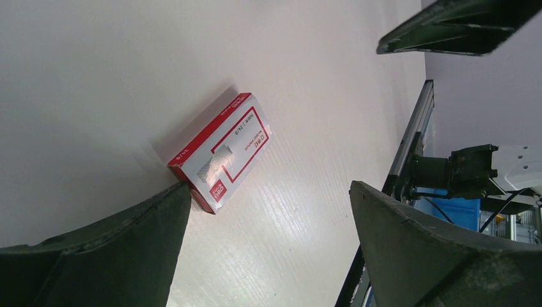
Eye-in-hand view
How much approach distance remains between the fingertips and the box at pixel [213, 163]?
Approximately 1.3 centimetres
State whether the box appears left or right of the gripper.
Left
